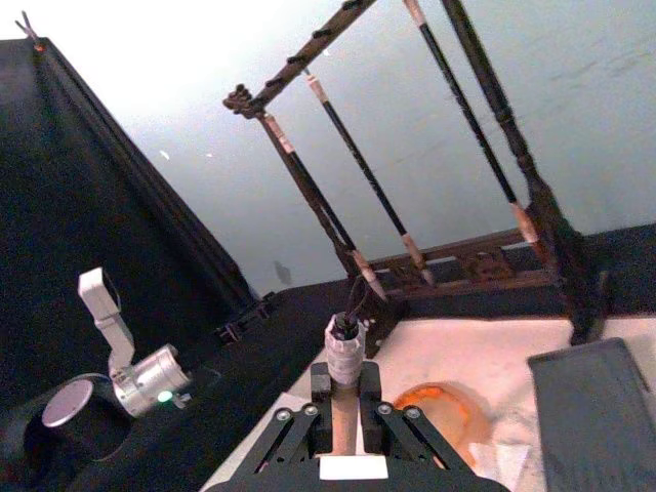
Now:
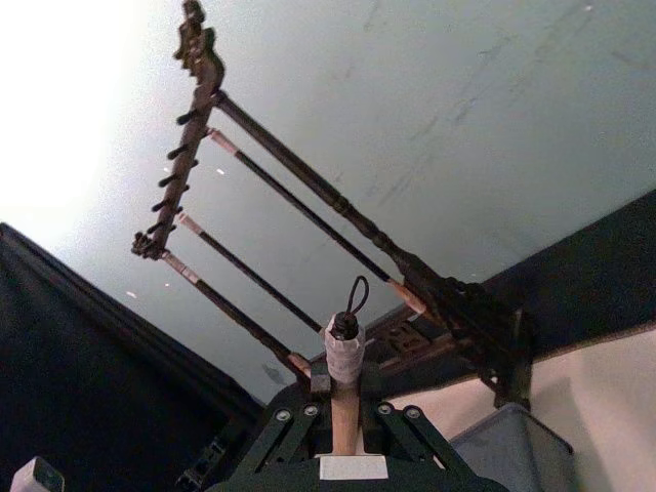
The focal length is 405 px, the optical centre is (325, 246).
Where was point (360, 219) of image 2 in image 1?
[515, 134]
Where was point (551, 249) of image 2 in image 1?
[638, 230]
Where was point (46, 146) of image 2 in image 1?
out of view
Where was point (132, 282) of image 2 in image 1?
[171, 142]
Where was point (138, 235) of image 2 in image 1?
[240, 87]
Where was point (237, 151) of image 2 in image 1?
[423, 23]
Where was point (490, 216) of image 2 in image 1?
[591, 181]
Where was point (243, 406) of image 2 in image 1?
[240, 294]
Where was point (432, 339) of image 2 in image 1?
[516, 272]
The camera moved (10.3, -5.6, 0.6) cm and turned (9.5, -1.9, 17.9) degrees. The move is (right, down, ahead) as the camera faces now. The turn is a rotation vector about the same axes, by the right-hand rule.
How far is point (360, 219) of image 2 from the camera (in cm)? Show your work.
Match in image 1: (515, 134)
Lens distortion: small
Without the rotation = (515, 134) rotated by (-9.5, 1.9, -17.9) degrees = (491, 149)
Parallax in x = 491 - 360 = 131 px
Pixels from centre = 491 - 325 = 166 px
Depth = (focal length · move right - pixels from centre · move ahead) / parallax = (405 · 10.3 - 166 · 0.6) / 131 = (4171.5 - 99.6) / 131 = 4071.9 / 131 = 31.1 cm
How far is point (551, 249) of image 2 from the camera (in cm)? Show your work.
Match in image 1: (638, 230)
Lens distortion: small
Without the rotation = (638, 230) rotated by (-9.5, 1.9, -17.9) degrees = (646, 197)
Parallax in x = 646 - 551 = 95 px
Pixels from centre = 646 - 325 = 321 px
Depth = (focal length · move right - pixels from centre · move ahead) / parallax = (405 · 10.3 - 321 · 0.6) / 95 = (4171.5 - 192.6) / 95 = 3978.9 / 95 = 41.9 cm
